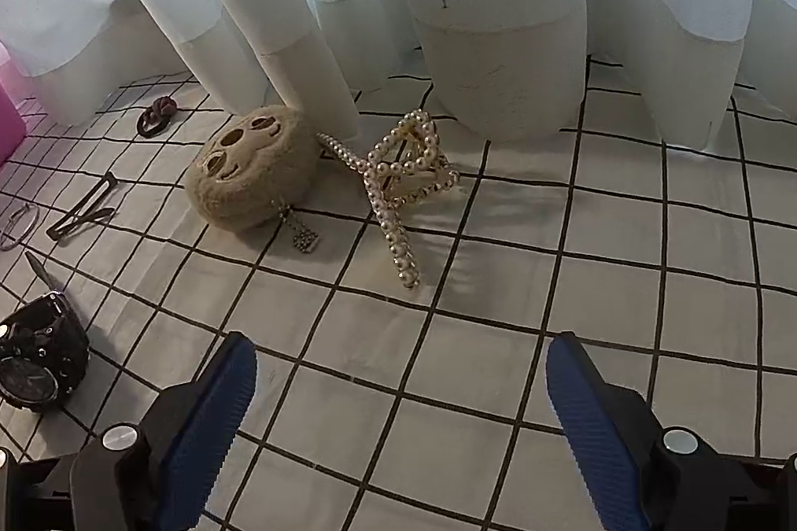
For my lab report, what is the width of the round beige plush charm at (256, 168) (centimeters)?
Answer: 7.2
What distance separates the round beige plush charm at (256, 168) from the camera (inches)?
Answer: 8.9
